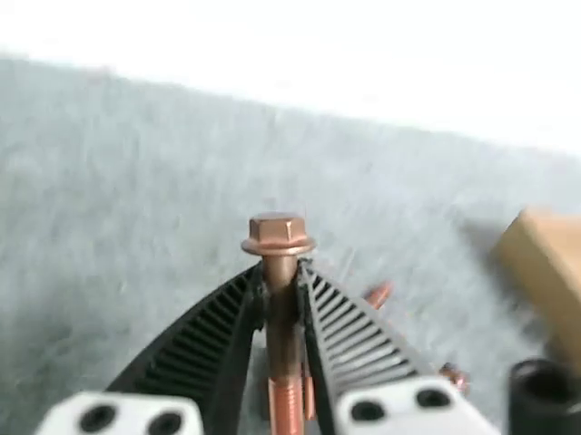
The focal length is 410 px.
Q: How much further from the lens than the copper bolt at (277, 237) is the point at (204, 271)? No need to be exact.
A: 13cm
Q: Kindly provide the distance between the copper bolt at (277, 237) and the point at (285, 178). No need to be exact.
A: 22cm
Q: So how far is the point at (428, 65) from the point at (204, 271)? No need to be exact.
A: 35cm
